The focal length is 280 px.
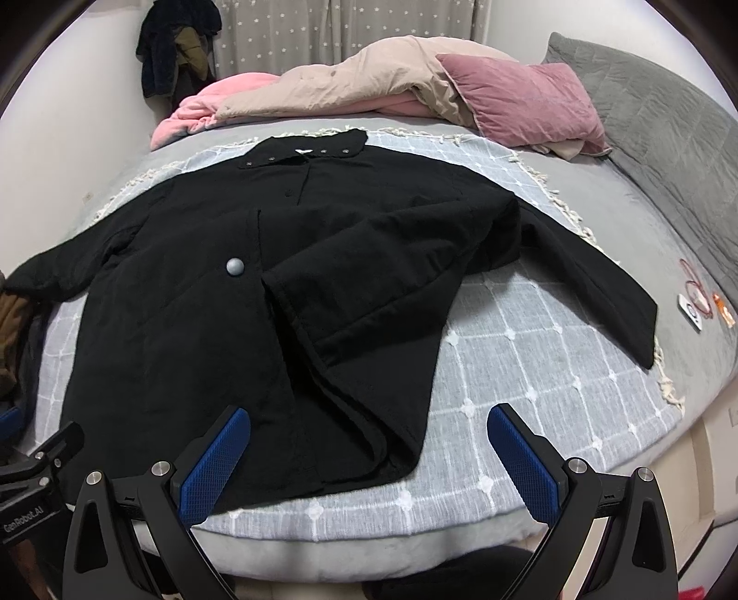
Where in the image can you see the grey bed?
[646,222]

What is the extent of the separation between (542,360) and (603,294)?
143 mm

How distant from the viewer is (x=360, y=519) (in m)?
0.18

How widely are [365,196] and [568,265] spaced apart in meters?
0.30

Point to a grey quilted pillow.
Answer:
(646, 102)

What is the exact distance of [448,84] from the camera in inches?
25.50

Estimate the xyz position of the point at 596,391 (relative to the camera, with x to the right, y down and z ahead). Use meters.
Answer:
(0.253, 0.075, 0.242)

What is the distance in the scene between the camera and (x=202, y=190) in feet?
1.24

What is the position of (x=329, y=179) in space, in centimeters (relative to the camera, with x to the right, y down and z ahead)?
(-6.8, -23.3, 41.9)

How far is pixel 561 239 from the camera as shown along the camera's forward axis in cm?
33.2

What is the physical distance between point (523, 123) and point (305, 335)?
0.94m

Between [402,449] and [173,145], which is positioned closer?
[402,449]

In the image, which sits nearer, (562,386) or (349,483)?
(349,483)

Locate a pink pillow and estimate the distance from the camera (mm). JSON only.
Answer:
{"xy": [521, 99], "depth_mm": 633}

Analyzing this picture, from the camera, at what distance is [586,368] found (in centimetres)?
25.9

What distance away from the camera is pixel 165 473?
0.06 m

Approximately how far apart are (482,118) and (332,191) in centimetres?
63.8

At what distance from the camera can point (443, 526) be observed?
6.90 inches

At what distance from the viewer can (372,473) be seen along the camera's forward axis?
0.635 feet

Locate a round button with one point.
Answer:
(235,267)

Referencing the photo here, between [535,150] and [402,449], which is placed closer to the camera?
[402,449]
